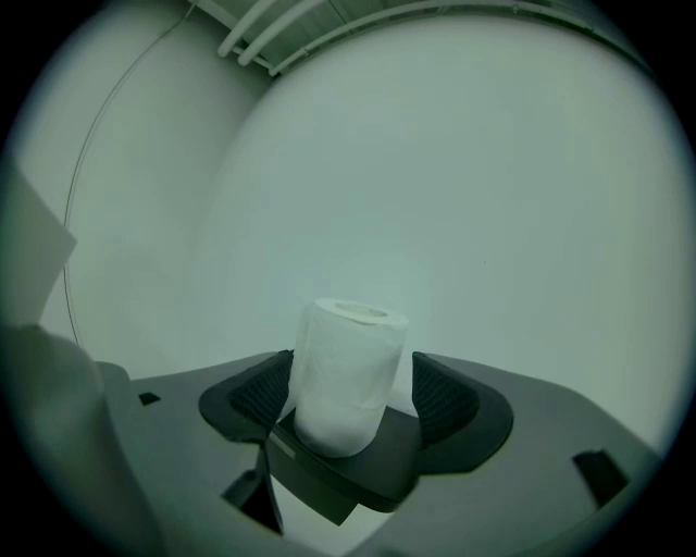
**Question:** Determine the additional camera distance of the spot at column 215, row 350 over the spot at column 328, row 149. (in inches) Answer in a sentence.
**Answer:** The spot at column 215, row 350 sits deeper in the scene than the spot at column 328, row 149, by 3.6 inches.

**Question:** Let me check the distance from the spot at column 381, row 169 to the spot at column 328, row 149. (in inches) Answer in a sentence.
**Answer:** The segment joining the spot at column 381, row 169 and the spot at column 328, row 149 has a length of 5.3 inches.

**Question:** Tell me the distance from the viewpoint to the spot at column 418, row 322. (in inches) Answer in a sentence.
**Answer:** From the viewpoint of this photo, the spot at column 418, row 322 is 6.7 inches away.

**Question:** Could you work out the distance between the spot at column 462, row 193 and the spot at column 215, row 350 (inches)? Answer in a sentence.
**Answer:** A string stretched from the spot at column 462, row 193 to the spot at column 215, row 350 would measure 24.8 inches.

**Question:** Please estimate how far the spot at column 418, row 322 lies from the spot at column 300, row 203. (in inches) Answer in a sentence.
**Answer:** distance from the spot at column 418, row 322 to the spot at column 300, row 203 is roughly 10.7 inches

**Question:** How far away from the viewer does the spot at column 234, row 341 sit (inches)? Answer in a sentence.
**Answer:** The estimated depth of the spot at column 234, row 341 from the camera is 13.0 inches.

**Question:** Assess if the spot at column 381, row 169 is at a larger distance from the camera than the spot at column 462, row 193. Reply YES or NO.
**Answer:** YES

